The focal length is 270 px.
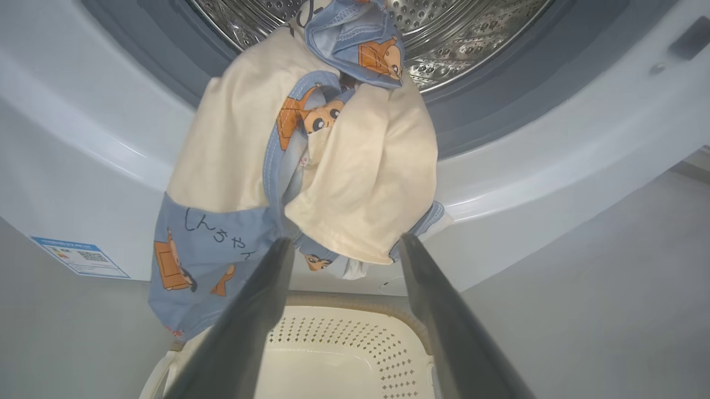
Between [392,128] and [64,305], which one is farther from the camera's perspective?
[64,305]

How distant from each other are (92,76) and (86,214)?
0.469 ft

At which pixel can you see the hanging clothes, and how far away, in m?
(344, 167), 0.186 m

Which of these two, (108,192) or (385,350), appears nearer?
(108,192)

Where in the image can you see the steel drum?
[471, 33]

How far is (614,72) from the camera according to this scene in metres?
0.171

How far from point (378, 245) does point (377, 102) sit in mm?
113

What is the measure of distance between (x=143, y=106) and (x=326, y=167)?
12.6 cm

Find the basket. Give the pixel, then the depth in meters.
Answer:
[344,344], 0.366 meters

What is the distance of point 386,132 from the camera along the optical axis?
19.9 cm

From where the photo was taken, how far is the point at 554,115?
7.86 inches

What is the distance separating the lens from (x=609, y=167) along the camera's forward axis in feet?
0.717

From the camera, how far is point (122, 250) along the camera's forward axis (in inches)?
11.46

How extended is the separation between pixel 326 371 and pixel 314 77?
358 mm

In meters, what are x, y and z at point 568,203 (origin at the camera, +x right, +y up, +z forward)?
(0.212, -0.007, 0.260)

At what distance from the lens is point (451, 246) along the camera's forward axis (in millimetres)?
326

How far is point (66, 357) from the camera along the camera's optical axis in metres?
0.323

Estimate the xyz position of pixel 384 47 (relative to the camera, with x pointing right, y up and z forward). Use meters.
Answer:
(0.026, 0.123, 0.223)

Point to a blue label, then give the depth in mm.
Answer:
(80, 256), 296 mm

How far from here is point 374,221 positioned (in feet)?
0.717
